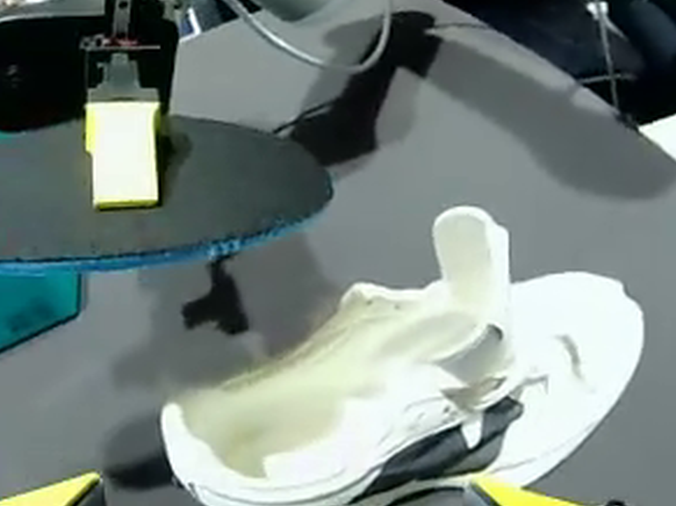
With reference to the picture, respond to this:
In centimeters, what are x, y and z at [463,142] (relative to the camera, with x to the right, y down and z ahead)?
(12.6, -11.3, 47.8)

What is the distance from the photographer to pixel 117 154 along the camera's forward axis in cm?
14.9

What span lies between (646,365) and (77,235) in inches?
13.53

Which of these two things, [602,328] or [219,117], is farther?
[219,117]

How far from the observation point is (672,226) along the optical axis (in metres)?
0.361

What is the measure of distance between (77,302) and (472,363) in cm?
38.9

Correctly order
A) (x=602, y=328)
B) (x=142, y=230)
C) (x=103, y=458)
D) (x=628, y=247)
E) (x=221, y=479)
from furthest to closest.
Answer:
(x=628, y=247) → (x=103, y=458) → (x=602, y=328) → (x=221, y=479) → (x=142, y=230)

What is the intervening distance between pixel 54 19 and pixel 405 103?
41.9 cm

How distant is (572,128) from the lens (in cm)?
46.4

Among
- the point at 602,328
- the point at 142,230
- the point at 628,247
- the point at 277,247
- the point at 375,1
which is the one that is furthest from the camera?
the point at 375,1

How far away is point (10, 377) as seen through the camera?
1.273 ft

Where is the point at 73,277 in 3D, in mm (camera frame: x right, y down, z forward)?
(-260, 19, 435)

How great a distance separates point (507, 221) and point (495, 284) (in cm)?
24.9

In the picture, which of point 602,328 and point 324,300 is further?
point 324,300

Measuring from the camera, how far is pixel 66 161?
6.23 inches

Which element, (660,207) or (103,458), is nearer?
(103,458)

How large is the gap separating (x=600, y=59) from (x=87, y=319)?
6.773ft

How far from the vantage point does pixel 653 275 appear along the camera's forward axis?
33.5 cm

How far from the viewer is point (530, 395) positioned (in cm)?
23.4

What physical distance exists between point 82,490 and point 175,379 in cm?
28.8

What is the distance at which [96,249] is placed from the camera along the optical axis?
0.130 m

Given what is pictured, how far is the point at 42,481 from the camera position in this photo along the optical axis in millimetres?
310

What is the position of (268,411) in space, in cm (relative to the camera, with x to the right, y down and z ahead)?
(-3.4, 7.7, 22.9)
